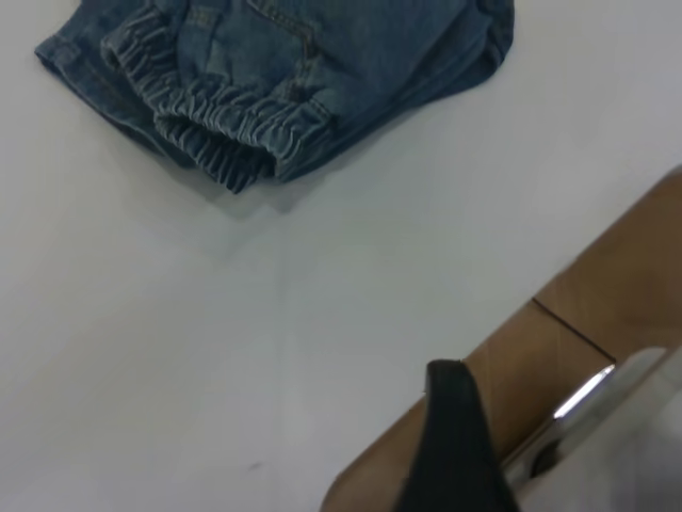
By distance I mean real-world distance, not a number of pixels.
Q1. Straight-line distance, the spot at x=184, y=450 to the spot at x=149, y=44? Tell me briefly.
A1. Estimated: 0.249 m.

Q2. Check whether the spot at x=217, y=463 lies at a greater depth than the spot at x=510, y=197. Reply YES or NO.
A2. NO.

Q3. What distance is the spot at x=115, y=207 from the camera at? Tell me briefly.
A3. Estimated at 0.426 m.

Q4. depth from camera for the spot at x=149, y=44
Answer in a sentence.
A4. That's 0.412 m.

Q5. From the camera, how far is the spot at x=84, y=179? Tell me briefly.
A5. Estimated at 0.432 m.

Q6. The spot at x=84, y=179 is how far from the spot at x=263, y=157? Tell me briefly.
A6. Approximately 0.130 m.

